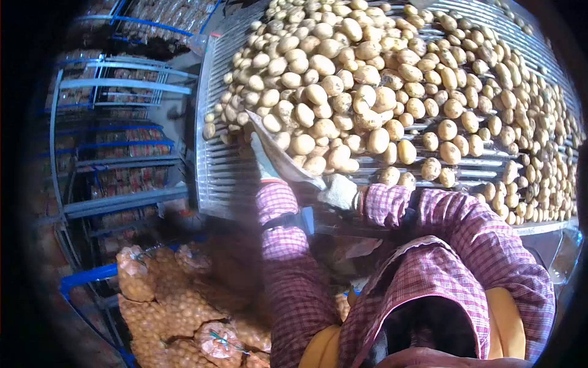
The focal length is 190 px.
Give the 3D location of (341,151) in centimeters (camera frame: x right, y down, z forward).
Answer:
(9.1, -9.0, 45.1)

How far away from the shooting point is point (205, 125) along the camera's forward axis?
2.481 feet

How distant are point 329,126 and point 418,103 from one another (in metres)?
0.248

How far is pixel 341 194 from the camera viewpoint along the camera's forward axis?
0.402 meters

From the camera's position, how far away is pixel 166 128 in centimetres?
240.4

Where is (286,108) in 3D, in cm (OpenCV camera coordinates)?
(-4.5, -20.1, 44.5)

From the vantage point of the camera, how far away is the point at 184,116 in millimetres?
2316

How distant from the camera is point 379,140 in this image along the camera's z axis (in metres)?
0.415

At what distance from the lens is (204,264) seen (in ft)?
3.248

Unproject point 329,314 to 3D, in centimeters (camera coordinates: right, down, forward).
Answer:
(4.3, 21.5, 26.9)

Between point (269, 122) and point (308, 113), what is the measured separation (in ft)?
0.397

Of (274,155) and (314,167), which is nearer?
(274,155)

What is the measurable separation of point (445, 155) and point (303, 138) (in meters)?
0.367

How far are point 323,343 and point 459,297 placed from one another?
177mm

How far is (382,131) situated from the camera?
0.414 meters

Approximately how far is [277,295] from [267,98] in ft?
1.575

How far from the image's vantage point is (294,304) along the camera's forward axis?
26.1 cm

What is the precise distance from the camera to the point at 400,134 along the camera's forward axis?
1.367 feet

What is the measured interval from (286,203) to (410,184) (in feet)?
1.013
